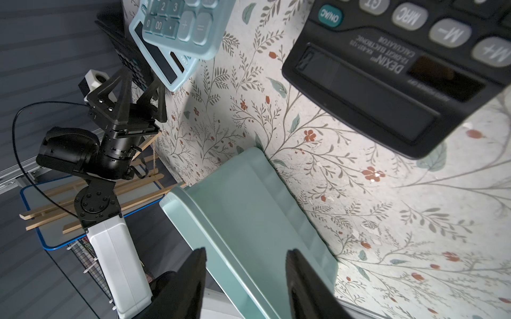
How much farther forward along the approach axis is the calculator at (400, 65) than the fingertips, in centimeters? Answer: 6.7 centimeters more.
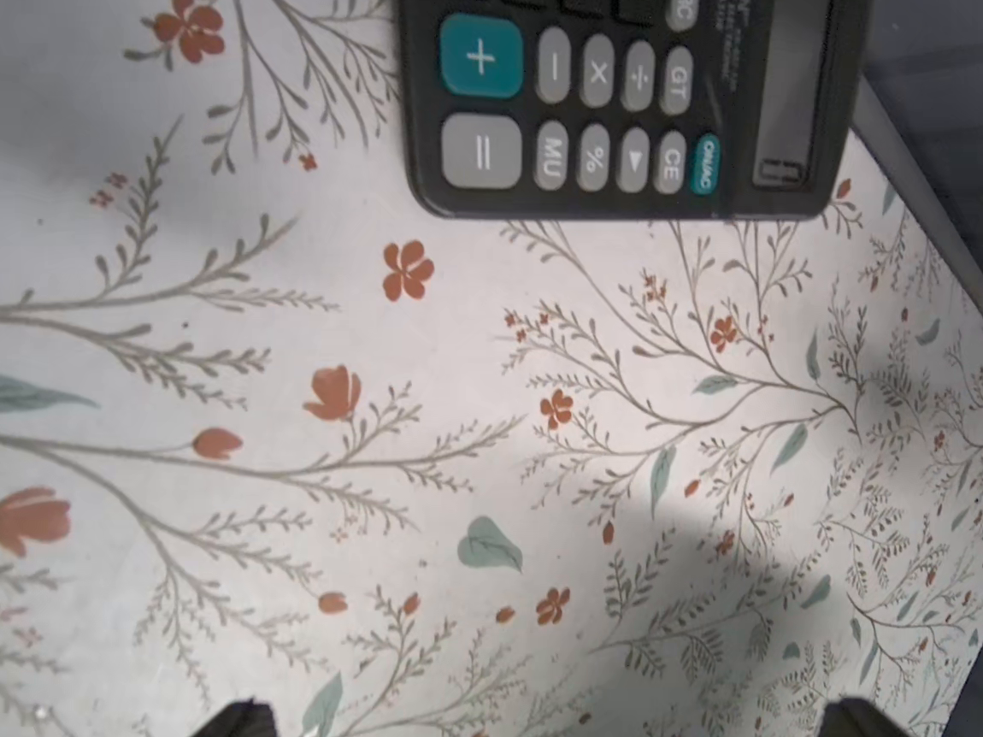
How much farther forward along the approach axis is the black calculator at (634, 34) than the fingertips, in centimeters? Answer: 13.2 centimeters more.
